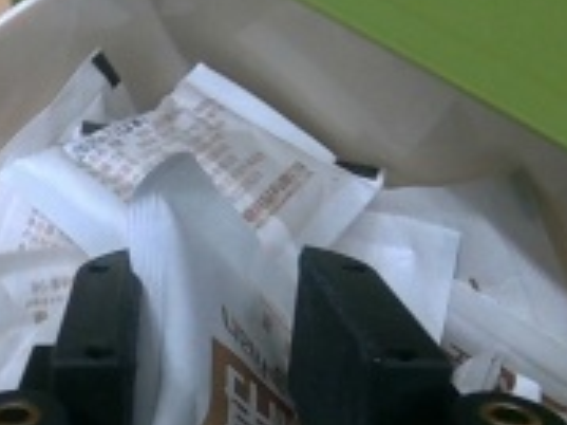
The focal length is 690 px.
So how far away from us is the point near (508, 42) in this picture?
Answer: ~0.122m
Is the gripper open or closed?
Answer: It is open.
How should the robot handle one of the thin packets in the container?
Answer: It should grip the packet gently to avoid tearing it and spilling any contents.
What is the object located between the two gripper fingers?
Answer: It is a white packet with brown printing.
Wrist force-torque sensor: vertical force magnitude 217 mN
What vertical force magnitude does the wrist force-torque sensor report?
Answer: The sensor reports a vertical force magnitude of 217 mN.
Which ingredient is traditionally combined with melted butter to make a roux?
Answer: Flour
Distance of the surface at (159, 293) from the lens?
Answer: ~0.089m
